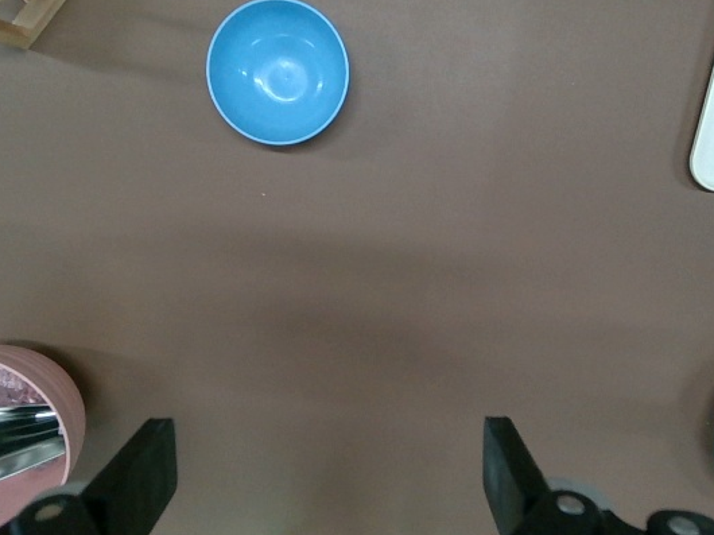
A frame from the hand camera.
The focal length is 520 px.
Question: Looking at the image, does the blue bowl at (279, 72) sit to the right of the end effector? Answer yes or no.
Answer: No

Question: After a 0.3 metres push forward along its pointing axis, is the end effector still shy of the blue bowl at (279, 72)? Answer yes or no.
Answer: Yes

